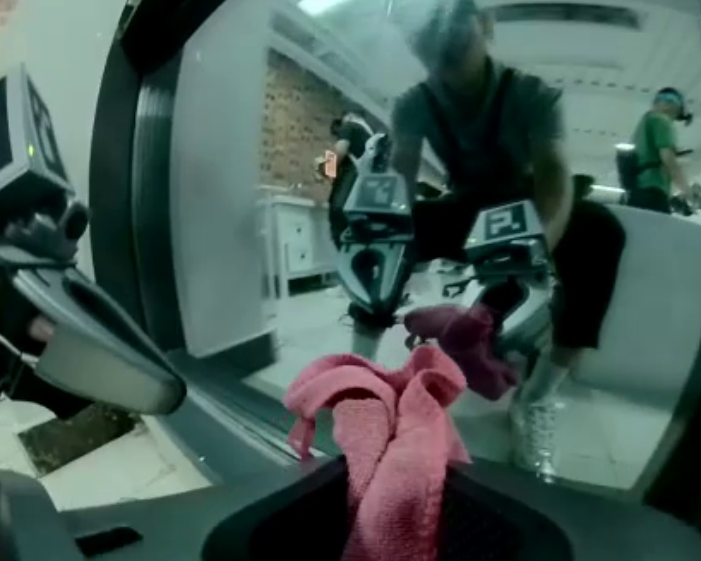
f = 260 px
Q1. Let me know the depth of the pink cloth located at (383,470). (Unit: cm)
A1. 7.2

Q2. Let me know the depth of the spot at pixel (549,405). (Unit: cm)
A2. 37.4

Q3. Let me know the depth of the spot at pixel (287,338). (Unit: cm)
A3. 111.9

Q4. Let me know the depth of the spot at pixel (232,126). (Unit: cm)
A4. 69.1

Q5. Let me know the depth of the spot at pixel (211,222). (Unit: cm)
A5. 66.8

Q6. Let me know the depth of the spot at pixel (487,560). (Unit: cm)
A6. 3.8

